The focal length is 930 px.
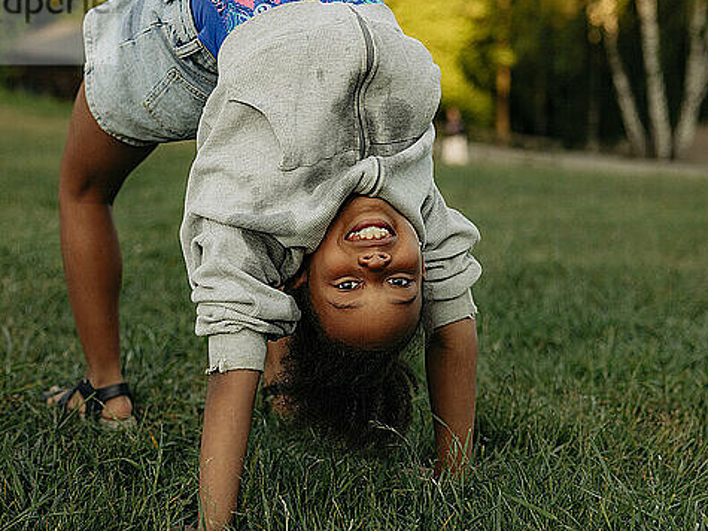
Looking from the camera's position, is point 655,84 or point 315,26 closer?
point 315,26

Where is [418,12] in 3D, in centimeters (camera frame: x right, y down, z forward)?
(166, -654, 2388)

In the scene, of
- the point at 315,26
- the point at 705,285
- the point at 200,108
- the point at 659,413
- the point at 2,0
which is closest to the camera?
the point at 315,26

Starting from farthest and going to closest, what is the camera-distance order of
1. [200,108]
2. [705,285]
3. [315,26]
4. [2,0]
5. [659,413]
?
[2,0] → [705,285] → [659,413] → [200,108] → [315,26]

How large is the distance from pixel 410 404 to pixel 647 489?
54cm

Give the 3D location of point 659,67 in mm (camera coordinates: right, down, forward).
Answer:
(7713, -4987, 23418)

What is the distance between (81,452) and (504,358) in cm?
148

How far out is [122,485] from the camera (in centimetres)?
209

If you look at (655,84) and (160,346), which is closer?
(160,346)

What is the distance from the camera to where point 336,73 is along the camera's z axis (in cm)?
171

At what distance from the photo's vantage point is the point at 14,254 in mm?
4619

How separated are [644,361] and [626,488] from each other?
1.12 meters

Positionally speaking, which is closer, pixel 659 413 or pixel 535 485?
pixel 535 485

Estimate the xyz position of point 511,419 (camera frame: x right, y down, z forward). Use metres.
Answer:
(0.42, 0.41, 2.45)

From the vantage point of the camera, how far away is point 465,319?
80.8 inches

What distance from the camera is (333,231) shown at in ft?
5.72

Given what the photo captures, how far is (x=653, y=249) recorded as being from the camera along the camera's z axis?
238 inches

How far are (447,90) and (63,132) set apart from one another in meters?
13.3

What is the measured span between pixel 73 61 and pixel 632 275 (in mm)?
21211

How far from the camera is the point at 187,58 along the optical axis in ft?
6.62

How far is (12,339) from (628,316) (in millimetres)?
2352

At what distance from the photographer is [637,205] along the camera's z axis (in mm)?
9413

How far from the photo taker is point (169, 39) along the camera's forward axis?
6.67ft
